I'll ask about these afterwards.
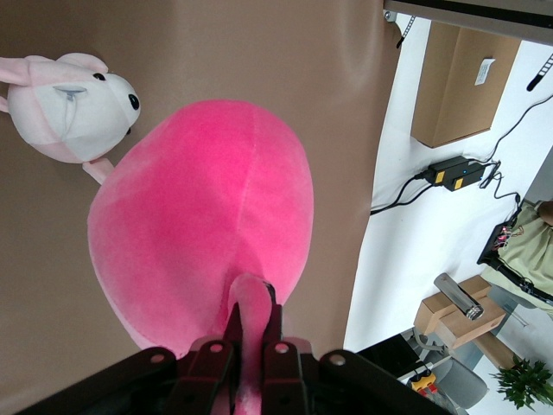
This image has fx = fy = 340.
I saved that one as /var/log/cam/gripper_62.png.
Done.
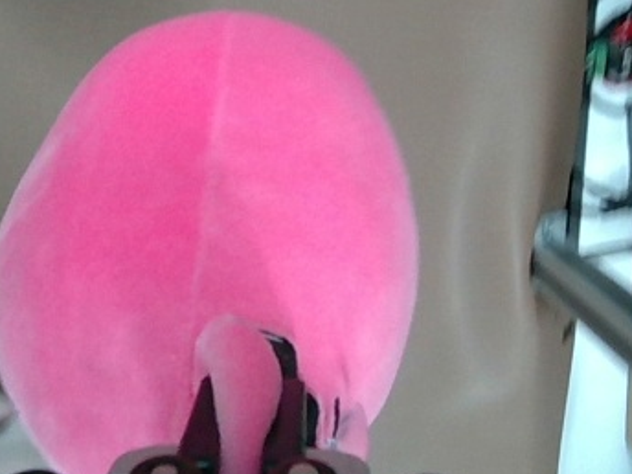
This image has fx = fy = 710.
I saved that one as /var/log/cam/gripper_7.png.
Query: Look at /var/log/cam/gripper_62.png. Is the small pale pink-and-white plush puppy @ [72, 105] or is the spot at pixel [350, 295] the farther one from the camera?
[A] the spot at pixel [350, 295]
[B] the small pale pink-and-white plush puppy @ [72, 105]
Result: [A] the spot at pixel [350, 295]
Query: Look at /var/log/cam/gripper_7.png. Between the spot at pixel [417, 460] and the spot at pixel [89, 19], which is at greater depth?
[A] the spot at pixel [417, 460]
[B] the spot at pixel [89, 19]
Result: [A] the spot at pixel [417, 460]
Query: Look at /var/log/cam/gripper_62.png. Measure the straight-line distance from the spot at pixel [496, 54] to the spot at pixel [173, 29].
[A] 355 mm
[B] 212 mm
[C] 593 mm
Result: [C] 593 mm
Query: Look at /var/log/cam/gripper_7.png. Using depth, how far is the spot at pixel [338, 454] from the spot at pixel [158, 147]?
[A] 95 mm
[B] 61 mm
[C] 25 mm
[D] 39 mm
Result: [A] 95 mm
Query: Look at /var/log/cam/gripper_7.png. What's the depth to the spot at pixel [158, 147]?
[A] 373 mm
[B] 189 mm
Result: [B] 189 mm
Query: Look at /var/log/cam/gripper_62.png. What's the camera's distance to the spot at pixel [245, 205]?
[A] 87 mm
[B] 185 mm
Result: [B] 185 mm
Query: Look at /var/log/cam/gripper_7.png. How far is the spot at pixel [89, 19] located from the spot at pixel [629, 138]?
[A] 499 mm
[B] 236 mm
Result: [A] 499 mm
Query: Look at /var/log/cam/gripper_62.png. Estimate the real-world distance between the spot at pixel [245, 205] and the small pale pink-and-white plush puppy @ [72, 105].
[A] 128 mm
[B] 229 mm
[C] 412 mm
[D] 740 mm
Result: [B] 229 mm
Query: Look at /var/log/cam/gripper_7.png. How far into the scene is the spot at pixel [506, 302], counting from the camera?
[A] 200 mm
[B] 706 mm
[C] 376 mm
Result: [B] 706 mm
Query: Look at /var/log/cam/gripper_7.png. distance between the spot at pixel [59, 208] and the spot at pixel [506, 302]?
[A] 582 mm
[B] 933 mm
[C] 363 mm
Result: [A] 582 mm
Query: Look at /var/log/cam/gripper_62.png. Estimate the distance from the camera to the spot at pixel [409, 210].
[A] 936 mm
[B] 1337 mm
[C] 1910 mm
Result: [A] 936 mm
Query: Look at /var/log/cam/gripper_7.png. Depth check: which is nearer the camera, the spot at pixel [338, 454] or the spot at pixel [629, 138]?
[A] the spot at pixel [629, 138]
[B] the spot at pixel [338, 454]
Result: [B] the spot at pixel [338, 454]
